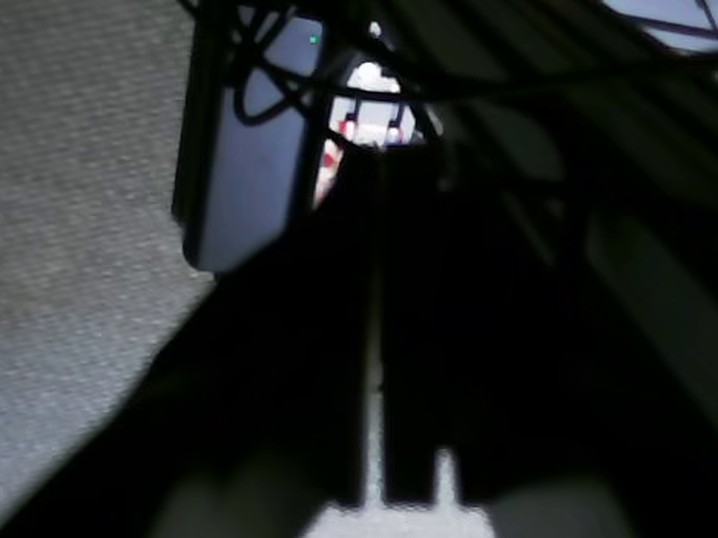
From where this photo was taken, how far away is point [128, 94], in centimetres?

61.8 centimetres.

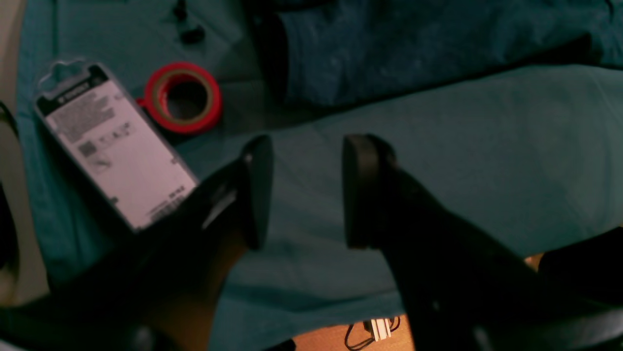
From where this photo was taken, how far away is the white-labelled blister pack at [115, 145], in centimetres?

16.2 centimetres.

